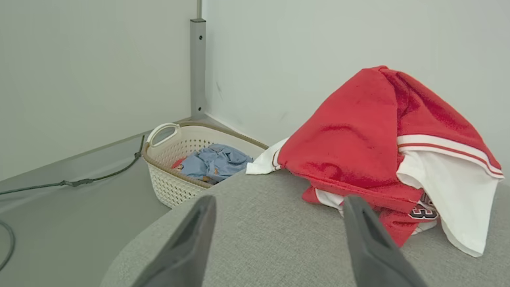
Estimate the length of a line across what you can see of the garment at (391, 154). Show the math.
Physical size ≈ 20.9 cm
Edge pixels: (311, 116), (491, 202)
Size in pixels = √((491 - 311)² + (202 - 116)²) = 199 px
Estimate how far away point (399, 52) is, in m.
0.644
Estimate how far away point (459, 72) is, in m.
0.592
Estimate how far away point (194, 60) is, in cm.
90.6
